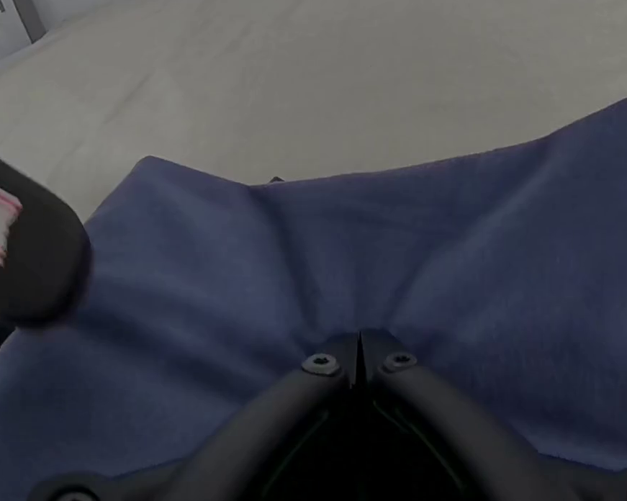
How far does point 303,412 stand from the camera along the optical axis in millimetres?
78

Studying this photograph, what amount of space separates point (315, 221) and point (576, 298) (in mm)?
100

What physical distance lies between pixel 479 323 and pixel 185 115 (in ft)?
0.82

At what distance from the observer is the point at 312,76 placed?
27.1 cm

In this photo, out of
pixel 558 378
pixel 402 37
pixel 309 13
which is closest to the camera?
pixel 558 378

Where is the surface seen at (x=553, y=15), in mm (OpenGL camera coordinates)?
(190, 180, -246)

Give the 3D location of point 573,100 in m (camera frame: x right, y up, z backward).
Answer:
(0.142, 0.077, -0.182)

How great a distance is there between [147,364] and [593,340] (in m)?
0.15

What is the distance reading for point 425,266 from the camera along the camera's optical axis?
0.14 meters

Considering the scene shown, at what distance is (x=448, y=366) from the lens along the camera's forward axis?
12.0 cm

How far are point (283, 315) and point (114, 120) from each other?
10.55 inches

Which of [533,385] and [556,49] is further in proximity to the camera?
[556,49]

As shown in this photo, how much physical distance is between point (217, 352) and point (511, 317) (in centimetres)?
10.0

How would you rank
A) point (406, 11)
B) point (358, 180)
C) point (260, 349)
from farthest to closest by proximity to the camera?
point (406, 11), point (358, 180), point (260, 349)

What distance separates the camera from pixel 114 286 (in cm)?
16.5

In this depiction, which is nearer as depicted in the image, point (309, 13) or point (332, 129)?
point (332, 129)

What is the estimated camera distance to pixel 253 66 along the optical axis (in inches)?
12.17

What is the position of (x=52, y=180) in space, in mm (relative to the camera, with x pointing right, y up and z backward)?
(-205, 43, -279)

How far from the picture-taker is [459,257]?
0.14 m

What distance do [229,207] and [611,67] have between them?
0.780 ft

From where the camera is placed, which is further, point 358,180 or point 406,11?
point 406,11

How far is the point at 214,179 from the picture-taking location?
18.4cm

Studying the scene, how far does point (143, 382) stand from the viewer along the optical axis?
146 millimetres
